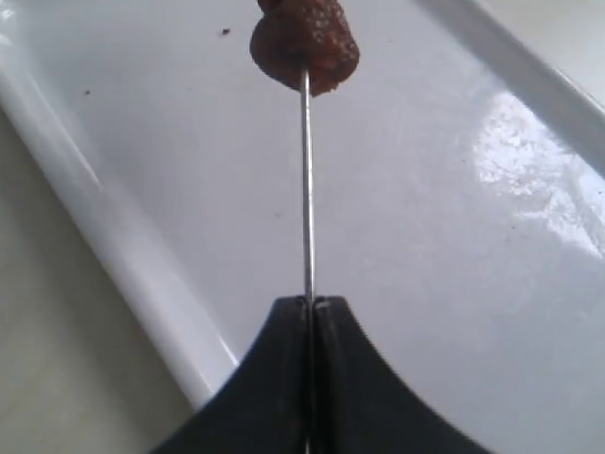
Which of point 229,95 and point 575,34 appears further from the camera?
point 575,34

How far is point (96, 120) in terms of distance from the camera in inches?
7.47

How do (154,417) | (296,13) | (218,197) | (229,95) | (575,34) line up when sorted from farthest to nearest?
1. (575,34)
2. (229,95)
3. (218,197)
4. (154,417)
5. (296,13)

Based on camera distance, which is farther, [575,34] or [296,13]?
[575,34]

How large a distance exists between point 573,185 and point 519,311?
0.062 m

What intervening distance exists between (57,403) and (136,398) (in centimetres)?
2.0

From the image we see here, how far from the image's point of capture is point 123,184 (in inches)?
7.11

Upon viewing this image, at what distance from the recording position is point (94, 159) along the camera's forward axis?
0.597 feet

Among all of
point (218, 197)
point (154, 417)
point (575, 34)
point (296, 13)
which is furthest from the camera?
point (575, 34)

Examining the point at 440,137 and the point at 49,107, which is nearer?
the point at 49,107

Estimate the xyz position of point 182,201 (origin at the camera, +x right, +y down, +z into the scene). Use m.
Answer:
(-0.040, -0.009, 0.181)

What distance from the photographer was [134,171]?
0.601 feet

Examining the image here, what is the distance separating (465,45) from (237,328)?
163 mm

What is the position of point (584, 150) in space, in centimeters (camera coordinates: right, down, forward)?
(11.6, -3.2, 22.3)

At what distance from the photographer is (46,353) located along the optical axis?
6.09 inches

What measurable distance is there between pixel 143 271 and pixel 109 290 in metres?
0.012

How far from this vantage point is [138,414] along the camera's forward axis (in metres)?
0.152

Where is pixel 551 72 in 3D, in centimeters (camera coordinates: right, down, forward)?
(10.8, -6.7, 23.3)

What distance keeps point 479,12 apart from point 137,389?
0.693ft

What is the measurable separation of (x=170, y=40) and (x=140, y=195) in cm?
7.1

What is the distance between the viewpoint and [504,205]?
0.203 metres

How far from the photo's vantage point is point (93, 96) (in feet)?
0.637

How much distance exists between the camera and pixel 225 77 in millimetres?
208
